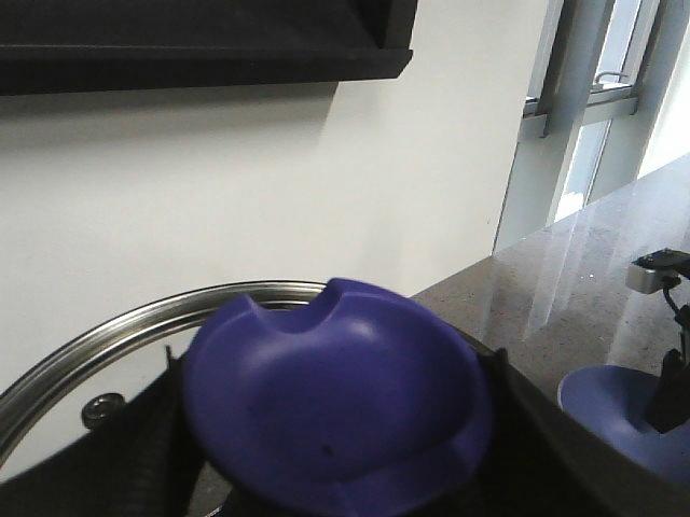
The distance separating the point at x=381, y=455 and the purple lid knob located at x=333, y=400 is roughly 13 mm.
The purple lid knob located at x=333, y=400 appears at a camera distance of 102 mm.
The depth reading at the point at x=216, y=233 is 439 mm.
